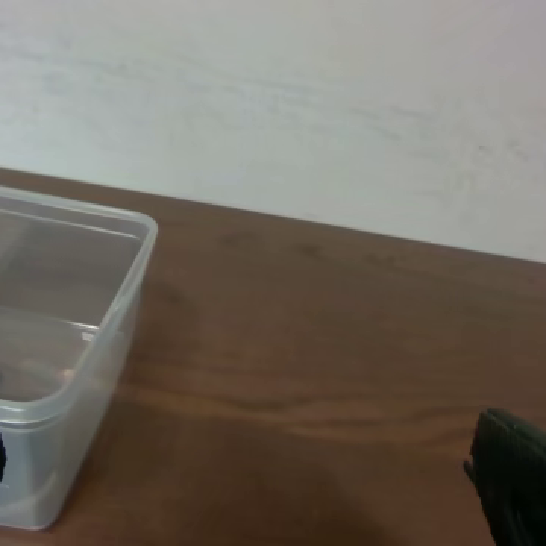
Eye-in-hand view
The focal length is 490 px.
**Robot, is the container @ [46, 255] under 20 cm from your finger tips?**
Nope.

